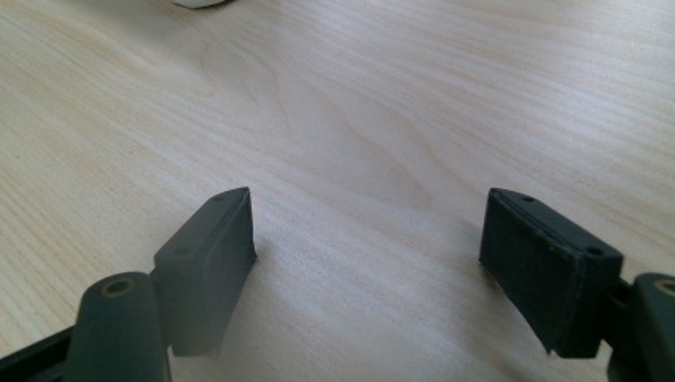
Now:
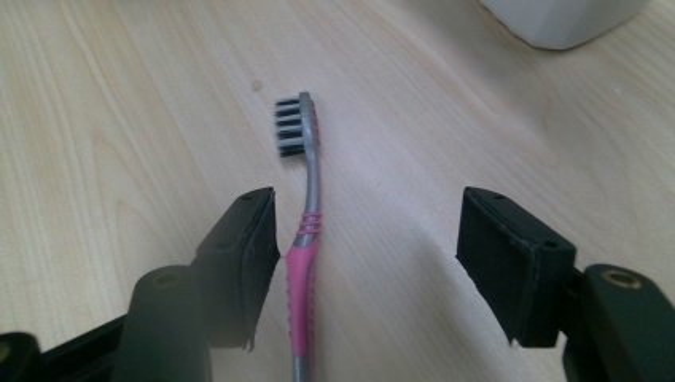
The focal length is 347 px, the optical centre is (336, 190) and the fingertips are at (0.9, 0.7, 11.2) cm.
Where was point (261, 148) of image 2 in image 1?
out of view
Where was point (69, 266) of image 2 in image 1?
out of view
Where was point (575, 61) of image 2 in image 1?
[229, 12]
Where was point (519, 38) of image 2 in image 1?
[179, 5]
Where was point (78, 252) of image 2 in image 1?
out of view
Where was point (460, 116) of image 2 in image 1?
[119, 76]
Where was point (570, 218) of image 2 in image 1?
[226, 132]
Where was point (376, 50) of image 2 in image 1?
[32, 40]
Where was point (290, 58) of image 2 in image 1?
out of view
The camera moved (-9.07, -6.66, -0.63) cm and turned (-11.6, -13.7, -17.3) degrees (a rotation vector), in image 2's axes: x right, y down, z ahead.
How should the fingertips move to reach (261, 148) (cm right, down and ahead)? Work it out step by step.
Match in image 1: out of view, so can't triangulate
Depth: about 16.1 cm
Right of the camera = (x - centre x) * depth / focal length = (261 - 336) * 16.1 / 347 = -3.5 cm
Down from the camera = (y - centre y) * depth / focal length = (148 - 190) * 16.1 / 347 = -1.9 cm
From the fingertips = (right, down, depth) - fingertips = (-3.5, -1.9, 16.1) - (0.9, 0.7, 11.2) = (-4.4, -2.6, 4.9) cm
Would closing now pinch that exact spot? no
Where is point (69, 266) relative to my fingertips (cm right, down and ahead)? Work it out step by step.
Match in image 1: out of view, so can't triangulate
Depth: about 15.1 cm
Right of the camera: about -11.8 cm
Down from the camera: about 3.4 cm
From the fingertips = (right, down, depth) - fingertips = (-11.8, 3.4, 15.1) - (0.9, 0.7, 11.2) = (-12.7, 2.7, 3.9) cm
Would closing now pinch that exact spot? no
